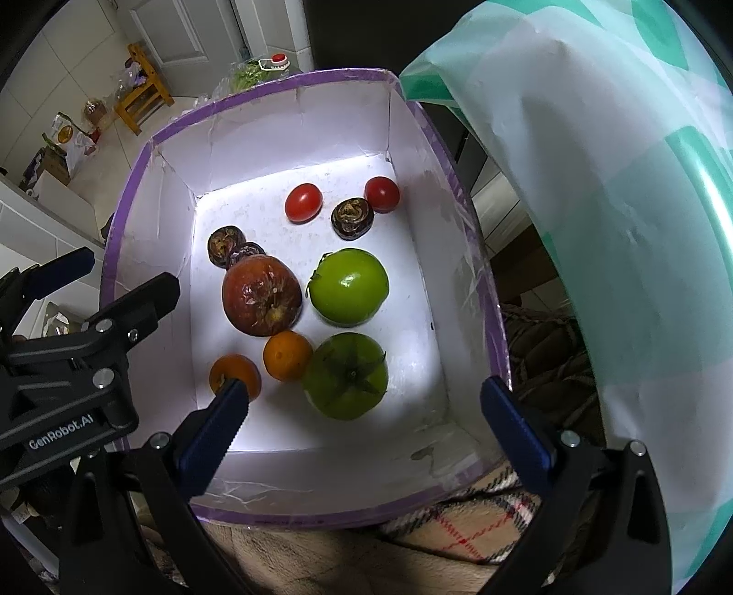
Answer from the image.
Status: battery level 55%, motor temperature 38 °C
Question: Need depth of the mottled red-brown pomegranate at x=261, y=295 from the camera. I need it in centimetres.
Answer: 17.8

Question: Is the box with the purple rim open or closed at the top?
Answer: Open

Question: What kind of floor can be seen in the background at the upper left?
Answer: A light tiled floor

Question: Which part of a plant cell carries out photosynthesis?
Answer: The chloroplast

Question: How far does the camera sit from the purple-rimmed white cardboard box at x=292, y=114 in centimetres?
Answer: 20.8

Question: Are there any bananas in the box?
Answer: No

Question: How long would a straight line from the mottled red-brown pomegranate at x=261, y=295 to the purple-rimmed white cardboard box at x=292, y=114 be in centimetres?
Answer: 16.7

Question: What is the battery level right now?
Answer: The battery level is 55%.

